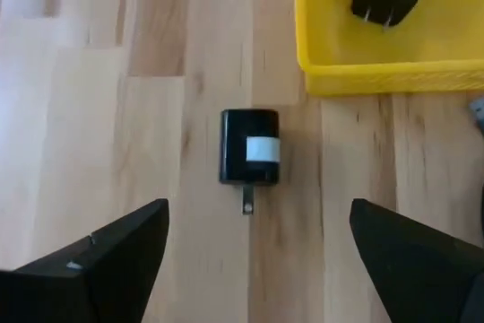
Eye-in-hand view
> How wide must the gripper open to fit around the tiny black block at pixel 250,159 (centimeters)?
3.1 cm
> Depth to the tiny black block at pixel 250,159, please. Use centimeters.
15.1 cm
